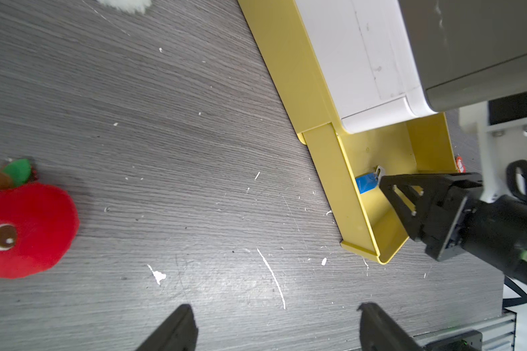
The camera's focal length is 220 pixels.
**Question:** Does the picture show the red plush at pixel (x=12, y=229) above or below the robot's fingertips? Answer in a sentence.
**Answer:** In the picture, the red plush at pixel (x=12, y=229) is above the robot's fingertips.

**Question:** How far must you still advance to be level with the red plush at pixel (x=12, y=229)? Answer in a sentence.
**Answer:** Counting only the direction the gripper points, the red plush at pixel (x=12, y=229) is ahead of the jaw tips by 4.6 centimetres.

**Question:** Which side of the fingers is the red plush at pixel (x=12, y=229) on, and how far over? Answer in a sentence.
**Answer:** The TCP must translate sideways to align with the red plush at pixel (x=12, y=229), by 15.5 centimetres to the left.

